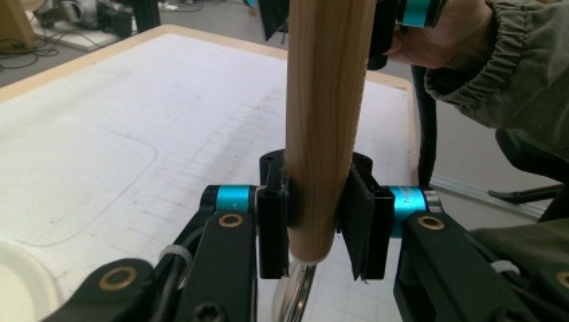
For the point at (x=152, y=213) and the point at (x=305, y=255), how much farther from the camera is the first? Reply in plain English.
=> The range offset of the point at (x=152, y=213) beyond the point at (x=305, y=255) is 16.1 centimetres.
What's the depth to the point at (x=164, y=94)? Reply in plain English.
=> From the viewpoint of this photo, the point at (x=164, y=94) is 42.1 centimetres away.
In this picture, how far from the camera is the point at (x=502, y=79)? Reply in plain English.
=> The point at (x=502, y=79) is at a depth of 23.9 centimetres.
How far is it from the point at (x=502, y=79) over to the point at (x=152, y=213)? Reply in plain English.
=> The straight-line distance between the point at (x=502, y=79) and the point at (x=152, y=213) is 32.2 centimetres.
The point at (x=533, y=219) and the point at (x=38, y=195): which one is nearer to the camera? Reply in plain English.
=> Of the point at (x=533, y=219) and the point at (x=38, y=195), the lower depth value goes to the point at (x=38, y=195).
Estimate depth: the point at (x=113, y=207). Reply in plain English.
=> The estimated depth of the point at (x=113, y=207) from the camera is 26.2 centimetres.
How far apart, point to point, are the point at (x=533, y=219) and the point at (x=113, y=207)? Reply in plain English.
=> The distance from the point at (x=533, y=219) to the point at (x=113, y=207) is 152.5 centimetres.
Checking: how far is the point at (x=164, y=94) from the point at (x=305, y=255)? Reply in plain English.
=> Going straight from the point at (x=164, y=94) to the point at (x=305, y=255) covers 38.9 centimetres.
